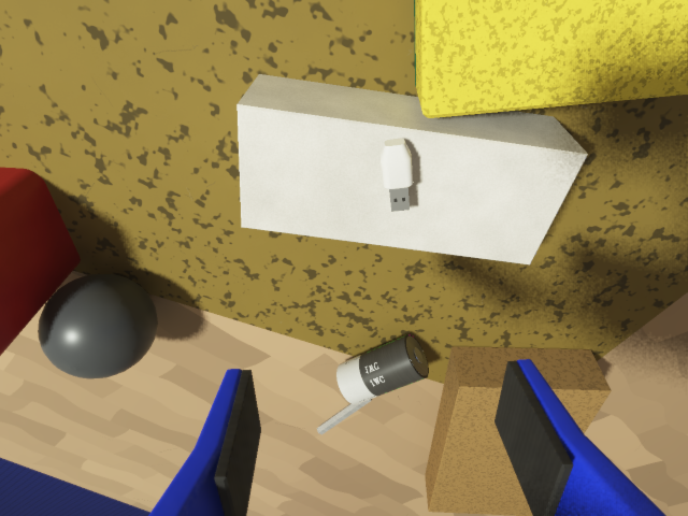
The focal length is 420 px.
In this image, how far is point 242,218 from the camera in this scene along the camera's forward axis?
0.202 m

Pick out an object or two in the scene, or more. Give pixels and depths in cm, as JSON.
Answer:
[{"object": "plug", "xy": [397, 172], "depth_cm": 17.1}, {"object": "ball", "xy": [97, 326], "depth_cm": 24.3}, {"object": "battery", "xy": [383, 370], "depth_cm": 29.7}, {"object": "box", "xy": [456, 170], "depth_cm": 18.1}]

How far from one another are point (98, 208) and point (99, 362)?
3.64 inches

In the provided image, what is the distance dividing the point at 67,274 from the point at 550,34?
29.3 centimetres

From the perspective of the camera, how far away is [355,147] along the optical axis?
177 mm

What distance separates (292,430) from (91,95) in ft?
1.071

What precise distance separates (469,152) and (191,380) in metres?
0.303

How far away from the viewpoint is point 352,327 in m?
0.312

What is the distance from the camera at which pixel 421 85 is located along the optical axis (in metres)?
0.166

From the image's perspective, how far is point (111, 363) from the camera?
0.830 ft

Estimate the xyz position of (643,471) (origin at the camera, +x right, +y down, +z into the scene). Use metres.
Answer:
(0.301, 0.215, 0.424)

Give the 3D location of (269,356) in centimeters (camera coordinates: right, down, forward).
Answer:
(-6.0, 7.9, 33.9)

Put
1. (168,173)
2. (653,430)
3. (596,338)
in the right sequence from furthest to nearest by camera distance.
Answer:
(653,430)
(596,338)
(168,173)

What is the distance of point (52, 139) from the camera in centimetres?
22.9

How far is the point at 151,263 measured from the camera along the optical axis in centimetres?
28.2

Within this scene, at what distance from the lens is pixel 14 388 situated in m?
0.387

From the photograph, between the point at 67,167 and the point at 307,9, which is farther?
the point at 67,167

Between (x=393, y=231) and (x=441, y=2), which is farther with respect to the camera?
(x=393, y=231)
